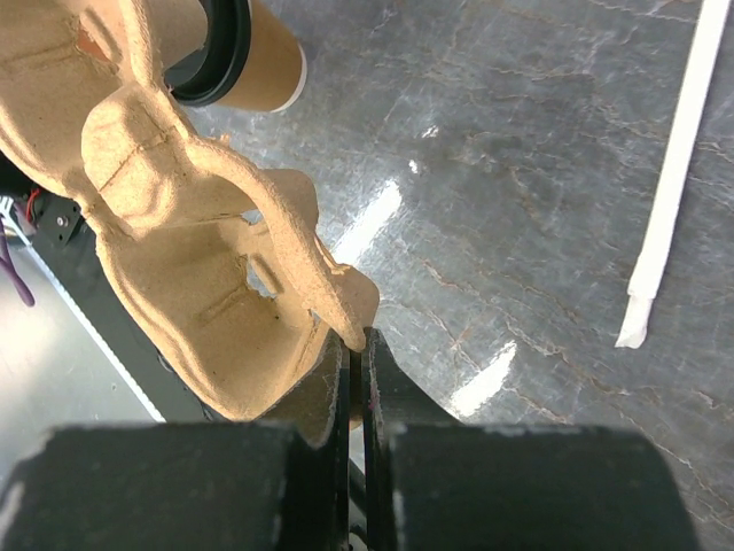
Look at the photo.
Which is nearer in depth, the point at (372, 62) or the point at (588, 115)?
point at (588, 115)
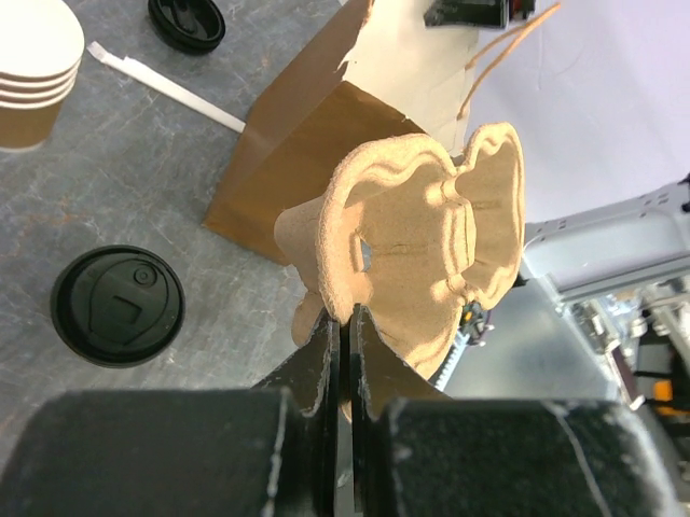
Which is nearer in depth, the point at (141, 46) or the point at (355, 262)?
point at (355, 262)
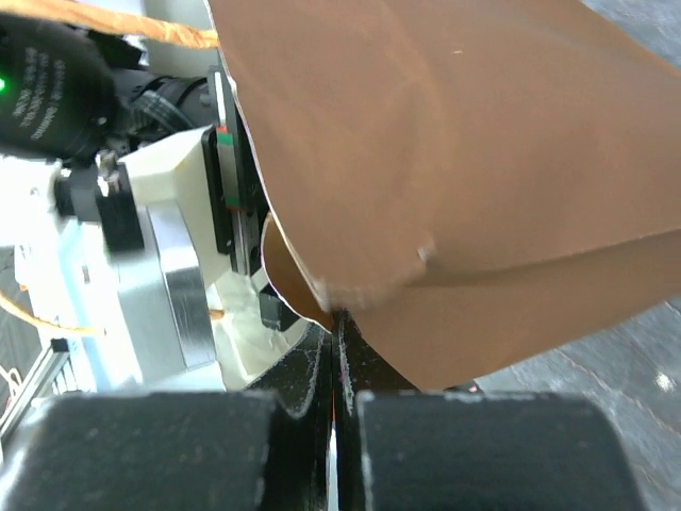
Which is nearer in depth, the point at (253, 166) or the point at (611, 373)?
point at (253, 166)
